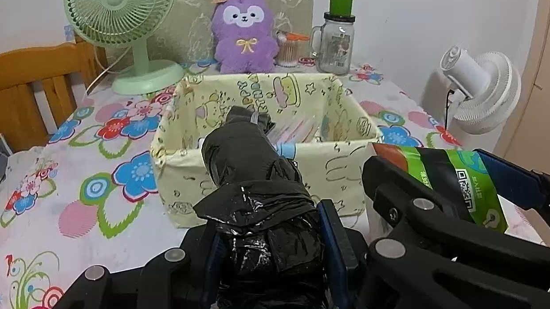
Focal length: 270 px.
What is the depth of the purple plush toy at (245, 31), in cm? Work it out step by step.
Real size ~ 13.0 cm
Edge pixels: (214, 35), (272, 28)
Apparent size = sqrt((272 - 214)**2 + (35 - 28)**2) = 58 px
Depth = focal length * real size / apparent size = 270 * 13.0 / 58 = 60.5 cm
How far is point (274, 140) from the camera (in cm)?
28.6
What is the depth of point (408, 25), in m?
0.714
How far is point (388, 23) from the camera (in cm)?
70.4
